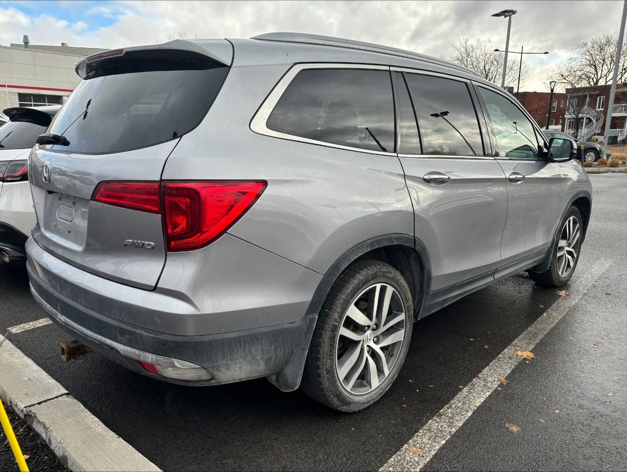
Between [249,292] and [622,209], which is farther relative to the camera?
[622,209]

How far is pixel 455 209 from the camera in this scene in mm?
2926

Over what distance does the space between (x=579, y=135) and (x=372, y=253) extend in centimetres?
6248

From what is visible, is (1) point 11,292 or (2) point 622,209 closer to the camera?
(1) point 11,292

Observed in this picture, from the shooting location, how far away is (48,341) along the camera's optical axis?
11.3 feet

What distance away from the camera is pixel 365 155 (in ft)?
8.04

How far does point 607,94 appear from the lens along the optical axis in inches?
2408

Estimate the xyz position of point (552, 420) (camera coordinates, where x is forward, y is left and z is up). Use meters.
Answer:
(2.60, -1.28, -0.99)

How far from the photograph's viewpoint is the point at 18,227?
3996 millimetres

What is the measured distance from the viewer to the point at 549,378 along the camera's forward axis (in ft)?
10.1

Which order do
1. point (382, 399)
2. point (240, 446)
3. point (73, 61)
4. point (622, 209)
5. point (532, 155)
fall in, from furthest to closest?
point (73, 61), point (622, 209), point (532, 155), point (382, 399), point (240, 446)

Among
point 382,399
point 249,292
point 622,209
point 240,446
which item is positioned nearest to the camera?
point 249,292

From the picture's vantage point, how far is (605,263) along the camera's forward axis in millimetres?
5848

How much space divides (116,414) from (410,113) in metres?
2.33

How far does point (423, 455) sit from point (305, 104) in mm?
1752

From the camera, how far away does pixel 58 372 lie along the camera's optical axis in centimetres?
302

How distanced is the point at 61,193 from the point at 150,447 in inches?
51.1

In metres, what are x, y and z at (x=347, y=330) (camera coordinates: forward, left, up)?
(2.45, -0.17, -0.48)

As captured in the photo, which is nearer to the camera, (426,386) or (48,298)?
(48,298)

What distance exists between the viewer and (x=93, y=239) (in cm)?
216

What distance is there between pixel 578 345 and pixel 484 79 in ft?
6.93

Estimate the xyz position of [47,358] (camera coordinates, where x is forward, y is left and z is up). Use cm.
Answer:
(319, 175, -81)

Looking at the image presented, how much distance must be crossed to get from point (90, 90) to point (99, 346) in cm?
138
